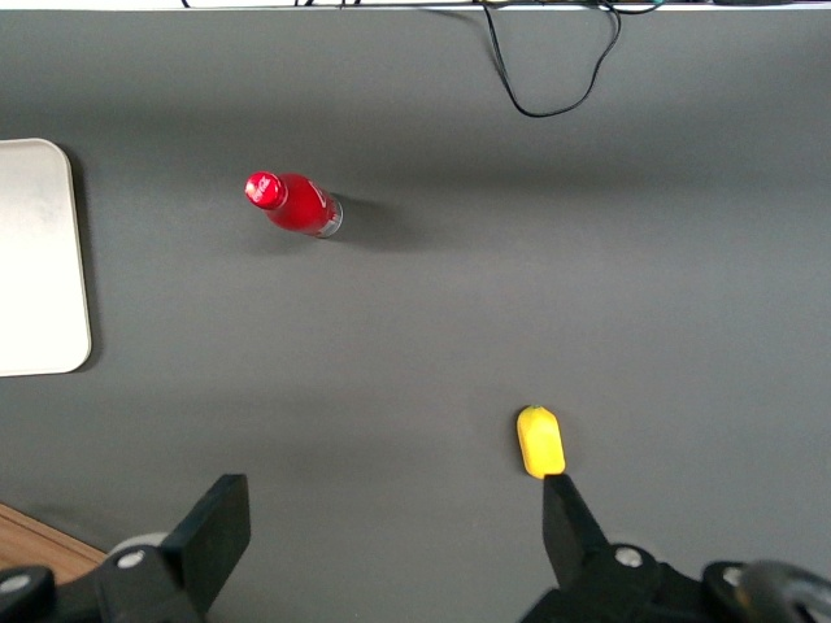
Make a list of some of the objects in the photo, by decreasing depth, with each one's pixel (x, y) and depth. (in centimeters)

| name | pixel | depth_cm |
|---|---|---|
| yellow plastic object | [539, 436] | 58.1 |
| red bottle | [291, 201] | 43.6 |

